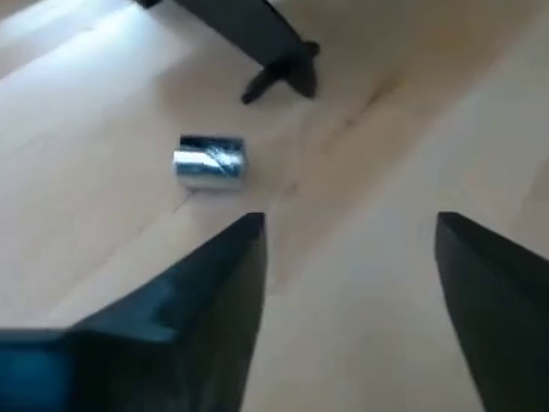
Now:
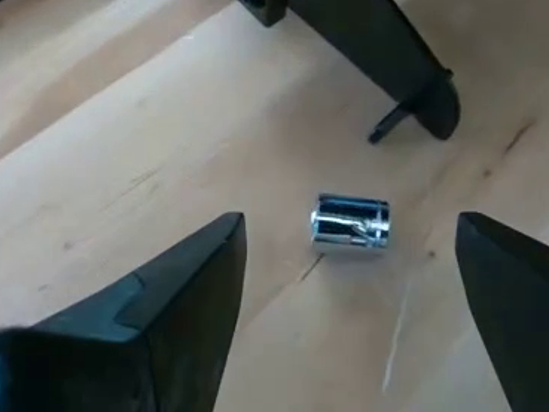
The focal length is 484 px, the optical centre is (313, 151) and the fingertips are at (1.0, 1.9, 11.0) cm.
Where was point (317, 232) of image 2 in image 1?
[181, 165]
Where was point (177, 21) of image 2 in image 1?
[83, 18]
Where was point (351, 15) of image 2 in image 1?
out of view
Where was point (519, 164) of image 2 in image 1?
[380, 116]
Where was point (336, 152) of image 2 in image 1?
[213, 111]
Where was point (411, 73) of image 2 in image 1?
[275, 44]
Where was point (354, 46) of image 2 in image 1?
[226, 25]
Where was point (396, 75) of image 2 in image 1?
[264, 47]
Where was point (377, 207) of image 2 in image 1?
[231, 142]
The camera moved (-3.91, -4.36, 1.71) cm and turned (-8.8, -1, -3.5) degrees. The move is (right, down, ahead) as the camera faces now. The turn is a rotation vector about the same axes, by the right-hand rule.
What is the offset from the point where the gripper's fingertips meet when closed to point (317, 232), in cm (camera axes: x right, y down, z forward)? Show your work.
Same point in image 1: (181, 165)
Lens distortion: small
With the camera's turn undone = (181, 165) rotated by (8.8, 1, 3.5) degrees = (191, 83)
Shift in y = 83 - 232 = -149 px
Pixels from centre = 83 - 151 = -68 px
Depth = (focal length * move down - pixels from centre * move ahead) / shift = (484 * (-4.36) - (-68) * 1.71) / (-149) = (-2110.24 - (-116.28)) / (-149) = -1993.96 / (-149) = 13.4 cm
Right of the camera = (x - centre x) * depth / focal length = (317 - 313) * 13.4 / 484 = 0.1 cm
Down from the camera = (y - centre y) * depth / focal length = (232 - 151) * 13.4 / 484 = 2.2 cm
From the fingertips = (right, down, depth) - fingertips = (0.1, 2.2, 13.4) - (1.0, 1.9, 11.0) = (-0.9, 0.3, 2.4) cm
Between the fingers? no
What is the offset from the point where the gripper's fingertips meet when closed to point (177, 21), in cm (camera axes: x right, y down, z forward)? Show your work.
Same point in image 1: (83, 18)
Lens distortion: small
With the camera's turn undone = (83, 18) rotated by (8.8, 1, 3.5) degrees = (91, -79)
Shift in y = -79 - 21 = -100 px
Pixels from centre = -79 - 151 = -230 px
Depth = (focal length * move down - pixels from centre * move ahead) / shift = (484 * (-4.36) - (-230) * 1.71) / (-100) = (-2110.24 - (-393.3)) / (-100) = -1716.94 / (-100) = 17.2 cm
Right of the camera = (x - centre x) * depth / focal length = (177 - 313) * 17.2 / 484 = -4.8 cm
Down from the camera = (y - centre y) * depth / focal length = (21 - 151) * 17.2 / 484 = -4.6 cm
From the fingertips = (right, down, depth) - fingertips = (-4.8, -4.6, 17.2) - (1.0, 1.9, 11.0) = (-5.8, -6.5, 6.2) cm
Between the fingers? no
